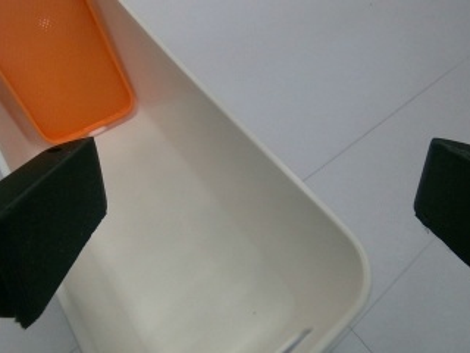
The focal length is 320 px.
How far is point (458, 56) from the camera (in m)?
0.340
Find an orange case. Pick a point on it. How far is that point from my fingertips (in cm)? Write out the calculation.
Where the fingertips would meet: at (253, 162), depth: about 10.8 cm
Orange case: at (41, 40), depth: about 21.5 cm
Ahead = object depth - fingertip depth = 21.5 - 10.8 = 10.7 cm
Right of the fingertips: about -13.9 cm
Down from the fingertips: about -8.8 cm
Distance = sqrt(ahead^2 + right^2 + down^2) = sqrt(10.7^2 + (-13.9)^2 + (-8.8)^2) = 19.6 cm
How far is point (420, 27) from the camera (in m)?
0.363
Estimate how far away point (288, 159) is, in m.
0.254
